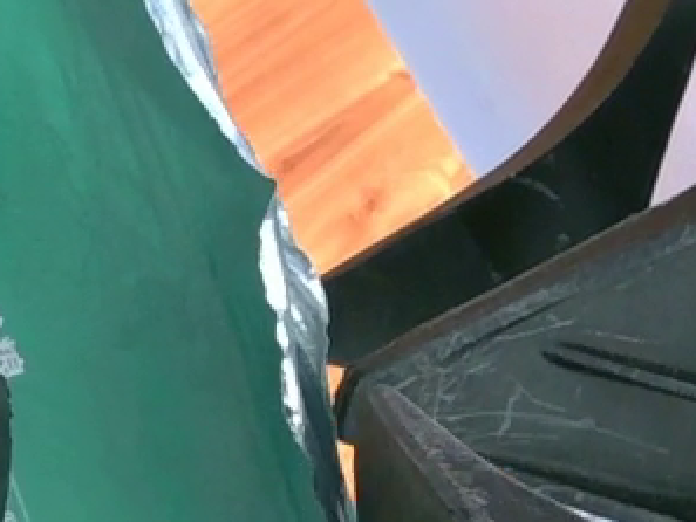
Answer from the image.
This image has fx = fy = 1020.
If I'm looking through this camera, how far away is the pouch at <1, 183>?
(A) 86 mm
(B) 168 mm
B
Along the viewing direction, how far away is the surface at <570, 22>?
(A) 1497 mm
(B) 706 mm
B
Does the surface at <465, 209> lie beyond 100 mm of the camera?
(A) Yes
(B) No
A
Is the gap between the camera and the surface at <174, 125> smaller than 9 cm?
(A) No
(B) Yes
A
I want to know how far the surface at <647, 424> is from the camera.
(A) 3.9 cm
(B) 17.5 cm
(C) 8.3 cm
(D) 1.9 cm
B
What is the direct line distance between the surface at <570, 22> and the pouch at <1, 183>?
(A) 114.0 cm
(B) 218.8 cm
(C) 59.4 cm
C
